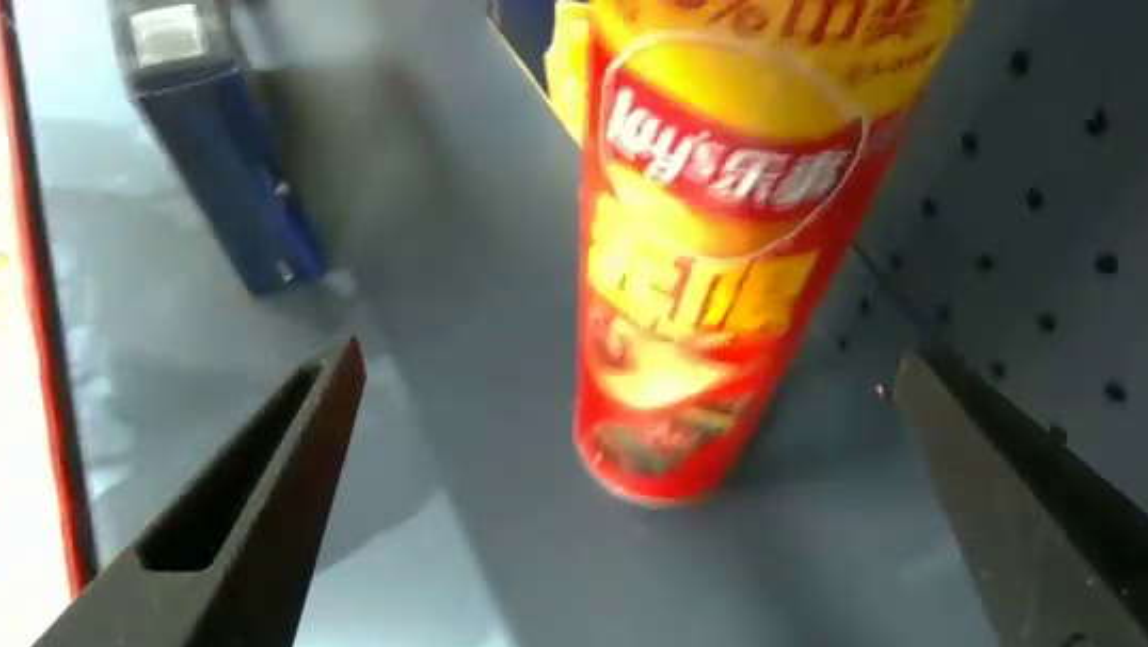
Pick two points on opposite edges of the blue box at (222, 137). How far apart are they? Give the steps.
Real size: about 3.4 cm
Opposite edges: (172, 157), (267, 120)
Size in the image = sqrt((267 - 172)^2 + (157 - 120)^2) = 102 px
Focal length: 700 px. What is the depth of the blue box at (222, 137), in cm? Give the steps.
Depth = focal length * real size / size in the image = 700 * 3.4 / 102 = 23.3 cm
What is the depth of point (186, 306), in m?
0.318
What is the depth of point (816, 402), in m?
0.300
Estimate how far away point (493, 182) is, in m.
0.369
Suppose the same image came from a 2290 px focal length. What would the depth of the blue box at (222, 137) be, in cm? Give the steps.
Depth = focal length * real size / size in the image = 2290 * 3.4 / 102 = 76.3 cm
